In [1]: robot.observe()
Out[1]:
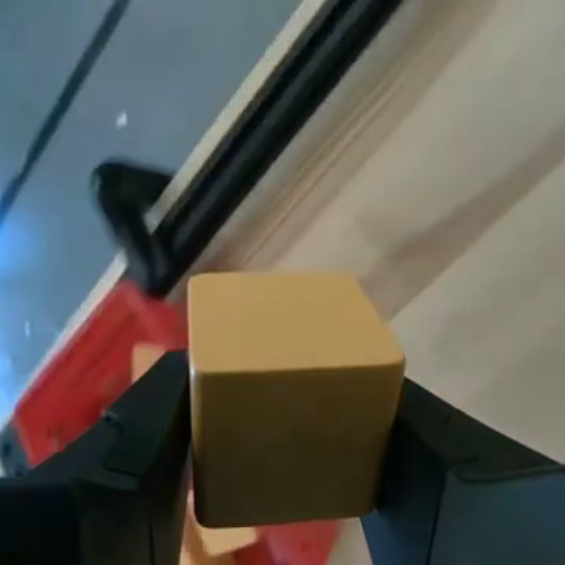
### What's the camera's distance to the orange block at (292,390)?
72 mm

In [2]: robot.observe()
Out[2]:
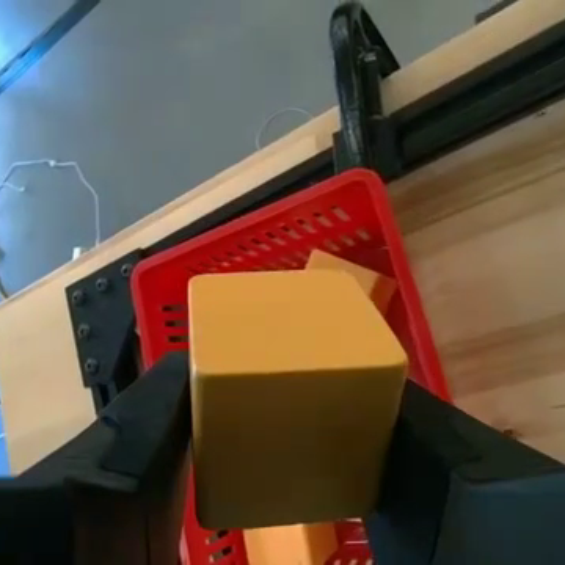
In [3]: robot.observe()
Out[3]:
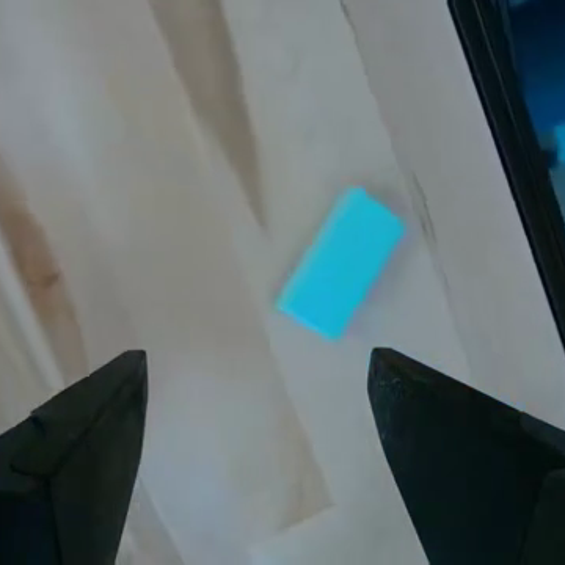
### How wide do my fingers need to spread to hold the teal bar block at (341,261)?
33 mm

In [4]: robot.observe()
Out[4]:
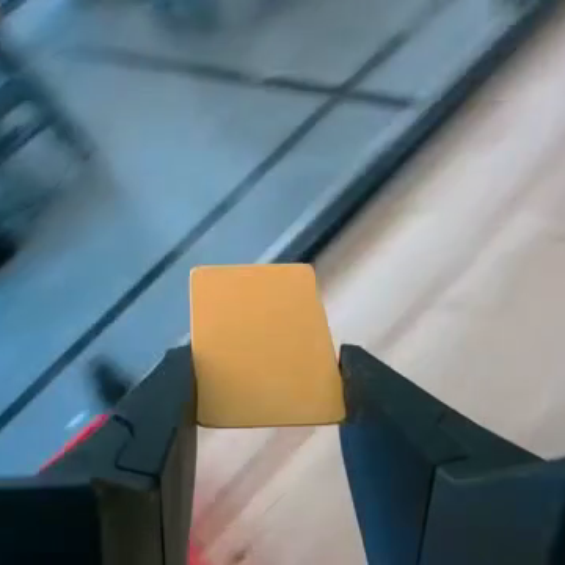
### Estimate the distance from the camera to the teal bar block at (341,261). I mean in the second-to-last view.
220 mm

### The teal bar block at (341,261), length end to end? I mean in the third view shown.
64 mm

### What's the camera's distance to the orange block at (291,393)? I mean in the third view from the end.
72 mm

